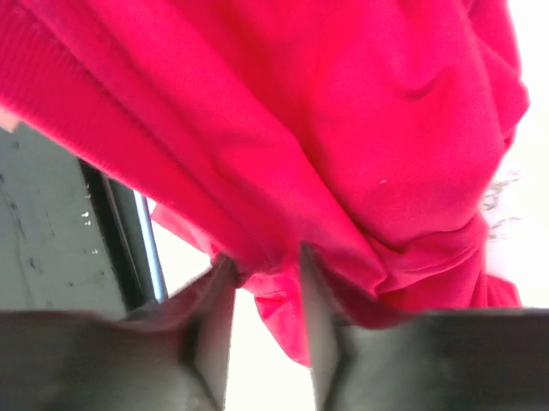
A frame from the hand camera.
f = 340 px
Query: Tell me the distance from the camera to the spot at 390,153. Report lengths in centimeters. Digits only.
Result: 11.7
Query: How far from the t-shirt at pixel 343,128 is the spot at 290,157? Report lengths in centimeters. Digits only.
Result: 2.1
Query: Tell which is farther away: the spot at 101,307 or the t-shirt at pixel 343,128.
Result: spot at 101,307
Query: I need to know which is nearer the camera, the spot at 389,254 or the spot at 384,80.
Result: spot at 384,80
